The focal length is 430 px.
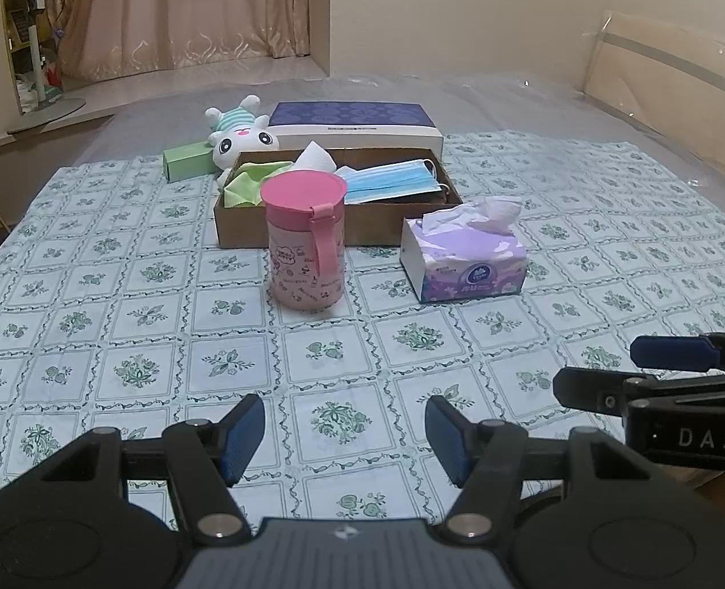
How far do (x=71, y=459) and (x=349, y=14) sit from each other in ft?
5.460

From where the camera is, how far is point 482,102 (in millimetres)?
1233

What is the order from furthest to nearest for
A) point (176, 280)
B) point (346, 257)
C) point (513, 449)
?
point (346, 257), point (176, 280), point (513, 449)

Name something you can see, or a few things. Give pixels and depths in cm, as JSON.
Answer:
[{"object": "tablecloth", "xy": [139, 338], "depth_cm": 43.0}]

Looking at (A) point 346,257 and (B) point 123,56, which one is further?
(B) point 123,56

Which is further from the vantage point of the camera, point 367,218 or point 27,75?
point 27,75

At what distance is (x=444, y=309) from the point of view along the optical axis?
1.608 ft

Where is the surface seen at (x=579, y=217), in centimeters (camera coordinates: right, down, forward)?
(38.9, -13.8, 68.3)

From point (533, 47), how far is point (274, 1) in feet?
4.234

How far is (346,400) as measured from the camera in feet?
1.281

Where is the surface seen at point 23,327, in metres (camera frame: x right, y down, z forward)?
(-0.440, 0.042, 0.424)

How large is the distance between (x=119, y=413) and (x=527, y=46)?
75.92 inches

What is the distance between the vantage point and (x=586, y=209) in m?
0.712

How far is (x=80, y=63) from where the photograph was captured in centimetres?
169.5

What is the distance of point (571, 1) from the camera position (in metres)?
1.399

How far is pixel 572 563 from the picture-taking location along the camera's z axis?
0.147ft

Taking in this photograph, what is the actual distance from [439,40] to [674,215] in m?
1.156

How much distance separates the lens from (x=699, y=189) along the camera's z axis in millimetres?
917
